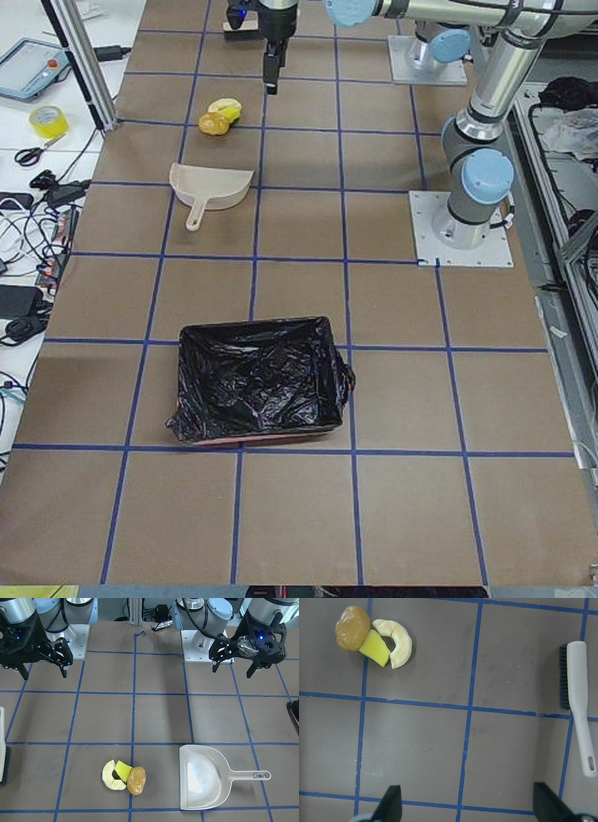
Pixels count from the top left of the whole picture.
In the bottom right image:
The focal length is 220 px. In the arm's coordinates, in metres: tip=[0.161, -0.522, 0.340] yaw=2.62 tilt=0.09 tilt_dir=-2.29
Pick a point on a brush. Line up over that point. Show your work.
Brush: at (578, 705)
Where the gripper would land: (453, 733)
Gap right in the picture ≈ 0.254 m
Gap up in the picture ≈ 0.058 m
Picture right, in the arm's axes = (cos(yaw), sin(yaw)) = (cos(2.62), sin(2.62)) = (-0.867, 0.498)
Picture up, in the arm's axes = (-sin(yaw), cos(yaw)) = (-0.498, -0.867)
Move = gap right · picture right + gap up · picture up = 0.254 · (-0.867, 0.498) + 0.058 · (-0.498, -0.867) = (-0.249, 0.076) m
New position = tip + move = (0.161, -0.522) + (-0.249, 0.076) = (-0.088, -0.446) m
Distance to move = √((-0.249)² + 0.076²) = 0.260 m
Lined up before the move (within 0.02 m)? 0.260 ≥ 0.02, so no
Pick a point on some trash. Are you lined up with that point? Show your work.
Trash: at (373, 642)
Where the gripper would land: (453, 733)
Gap right in the picture ≈ -0.164 m
Gap up in the picture ≈ 0.200 m
Picture right, in the arm's axes = (cos(yaw), sin(yaw)) = (cos(2.62), sin(2.62)) = (-0.867, 0.498)
Picture up, in the arm's axes = (-sin(yaw), cos(yaw)) = (-0.498, -0.867)
Move = gap right · picture right + gap up · picture up = -0.164 · (-0.867, 0.498) + 0.200 · (-0.498, -0.867) = (0.043, -0.255) m
New position = tip + move = (0.161, -0.522) + (0.043, -0.255) = (0.204, -0.777) m
Distance to move = √(0.043² + (-0.255)²) = 0.259 m
Lined up (within 0.02 m)? 0.259 ≥ 0.02, so no
